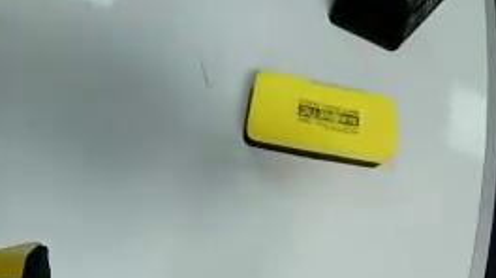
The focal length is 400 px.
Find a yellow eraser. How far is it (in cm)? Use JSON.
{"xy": [297, 115], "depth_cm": 27.4}
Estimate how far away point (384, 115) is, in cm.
28.4
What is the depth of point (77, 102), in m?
0.26
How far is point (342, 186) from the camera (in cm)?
27.8
